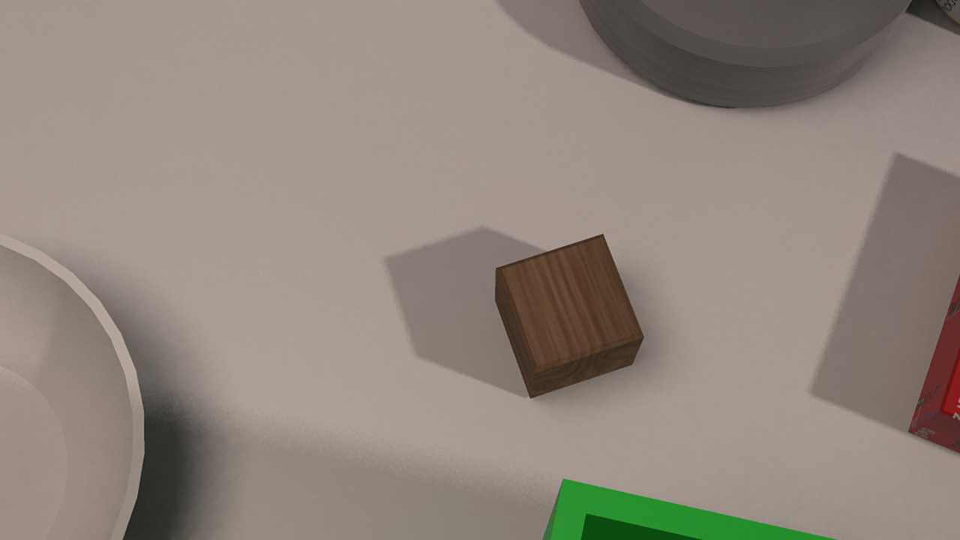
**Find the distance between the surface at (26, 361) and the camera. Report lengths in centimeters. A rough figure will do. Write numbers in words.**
Thirty-seven centimetres.

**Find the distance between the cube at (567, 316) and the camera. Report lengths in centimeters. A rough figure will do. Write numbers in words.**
Thirty-five centimetres.

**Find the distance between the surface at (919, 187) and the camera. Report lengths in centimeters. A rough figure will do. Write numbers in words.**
Thirty-nine centimetres.

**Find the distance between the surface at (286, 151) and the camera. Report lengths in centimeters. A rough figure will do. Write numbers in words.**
Forty centimetres.

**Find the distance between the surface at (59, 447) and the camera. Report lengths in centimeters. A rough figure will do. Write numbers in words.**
Thirty-six centimetres.

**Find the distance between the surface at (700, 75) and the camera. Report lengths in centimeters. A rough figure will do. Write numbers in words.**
Thirty-eight centimetres.

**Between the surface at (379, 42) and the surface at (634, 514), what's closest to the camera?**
The surface at (634, 514).

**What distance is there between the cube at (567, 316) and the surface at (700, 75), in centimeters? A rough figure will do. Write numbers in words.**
Nine centimetres.

